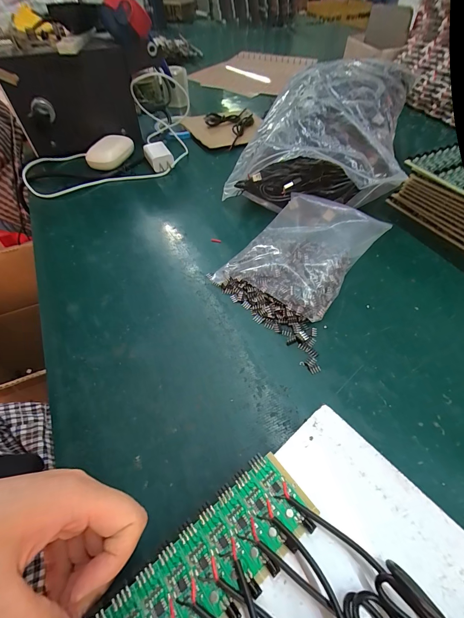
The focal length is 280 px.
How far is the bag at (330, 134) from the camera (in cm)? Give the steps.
Opposite edges: (227, 179), (406, 179)
Actual size ≈ 26.5 cm
Apparent size = 406 - 227 = 179 px
Distance from the camera = focal length × actual size / apparent size = 280 × 26.5 / 179 = 41.5 cm
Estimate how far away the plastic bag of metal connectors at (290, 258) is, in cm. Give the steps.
Opposite edges: (210, 280), (391, 225)
Actual size ≈ 21.7 cm
Apparent size = √((391 - 210)² + (280 - 225)²) = 189 px
Distance from the camera = focal length × actual size / apparent size = 280 × 21.7 / 189 = 32.1 cm
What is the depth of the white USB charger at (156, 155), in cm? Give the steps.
Opposite edges: (149, 142), (167, 170)
Actual size ≈ 5.4 cm
Apparent size = √((167 - 149)² + (170 - 142)²) = 33 px
Distance from the camera = focal length × actual size / apparent size = 280 × 5.4 / 33 = 45.8 cm
